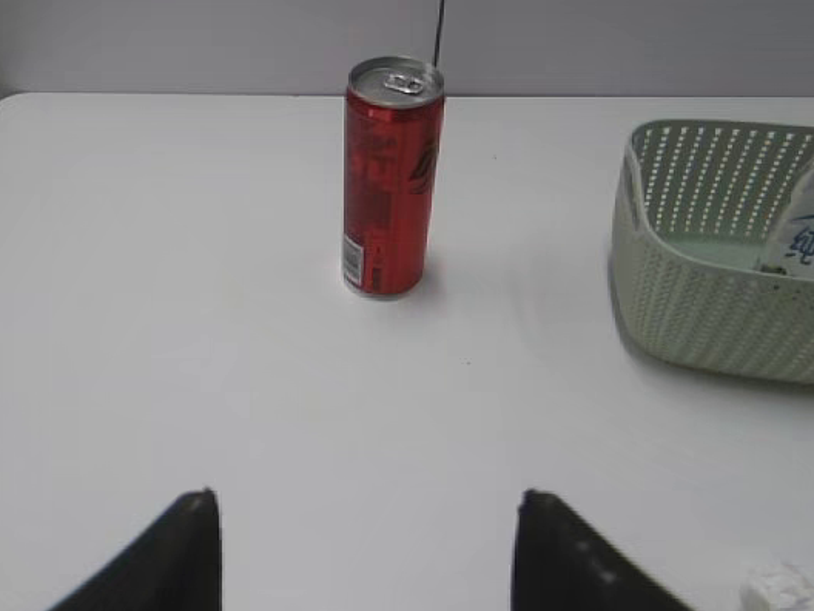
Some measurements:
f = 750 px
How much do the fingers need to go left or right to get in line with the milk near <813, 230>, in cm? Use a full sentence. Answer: The left-right offset of the milk near <813, 230> with respect to the end effector is 27.2cm to the right.
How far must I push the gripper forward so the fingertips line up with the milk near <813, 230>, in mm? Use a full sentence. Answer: Projected onto the approach axis, the distance from the fingertips to the milk near <813, 230> comes to 354mm.
